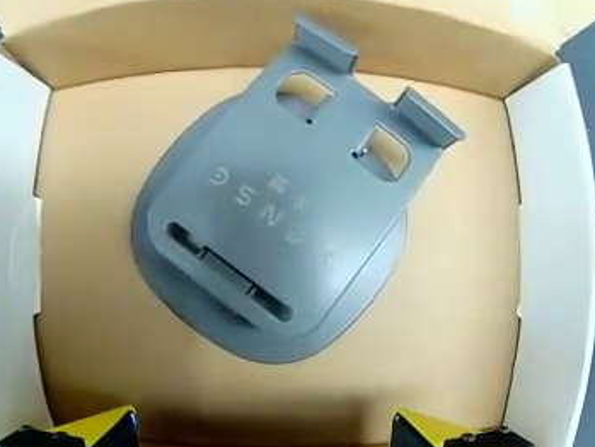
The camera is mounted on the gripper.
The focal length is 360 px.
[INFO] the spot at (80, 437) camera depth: 6.5 centimeters
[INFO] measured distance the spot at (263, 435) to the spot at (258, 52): 12.9 centimeters
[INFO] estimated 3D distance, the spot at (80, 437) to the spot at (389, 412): 9.8 centimeters
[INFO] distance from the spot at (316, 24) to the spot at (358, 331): 9.3 centimeters
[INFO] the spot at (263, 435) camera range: 10.5 centimeters
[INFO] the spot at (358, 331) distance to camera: 11.1 centimeters
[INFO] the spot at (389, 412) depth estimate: 10.9 centimeters
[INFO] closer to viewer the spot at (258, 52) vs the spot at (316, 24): The spot at (316, 24)
